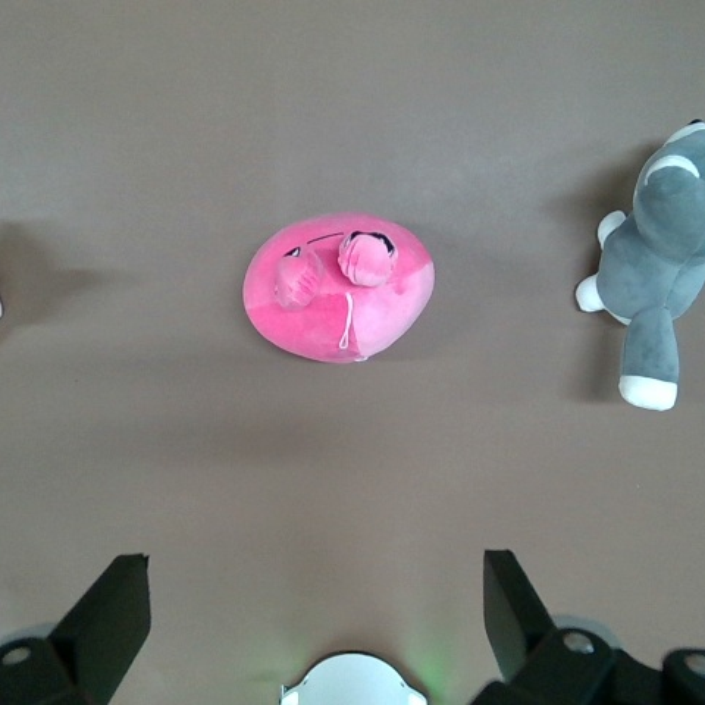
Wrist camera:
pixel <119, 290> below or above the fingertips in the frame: above
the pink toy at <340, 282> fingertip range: 35.3 cm
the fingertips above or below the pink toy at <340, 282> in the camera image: below
